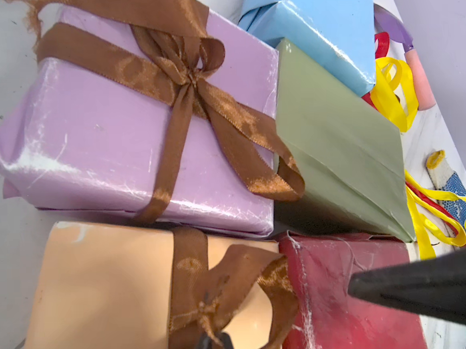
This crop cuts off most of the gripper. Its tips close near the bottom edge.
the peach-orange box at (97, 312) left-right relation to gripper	left
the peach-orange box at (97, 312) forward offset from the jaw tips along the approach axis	0.9 inches
